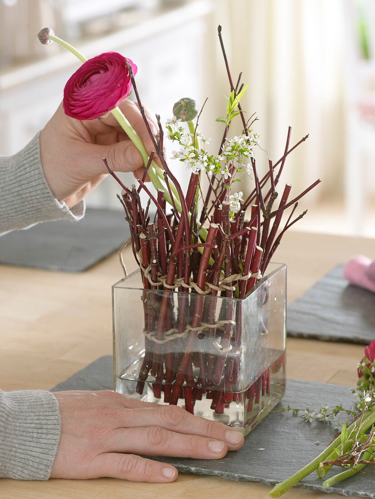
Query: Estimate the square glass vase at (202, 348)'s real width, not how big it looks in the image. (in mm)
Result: Approximately 101 millimetres
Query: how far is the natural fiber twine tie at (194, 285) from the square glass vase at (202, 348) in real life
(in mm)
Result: Approximately 54 millimetres
